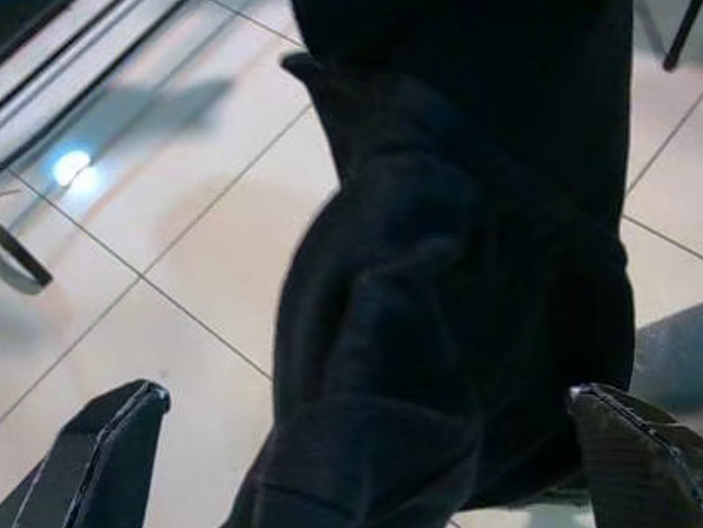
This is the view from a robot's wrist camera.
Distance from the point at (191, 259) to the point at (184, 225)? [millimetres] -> Approx. 65 mm.
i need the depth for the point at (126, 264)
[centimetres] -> Approx. 105.9 cm.
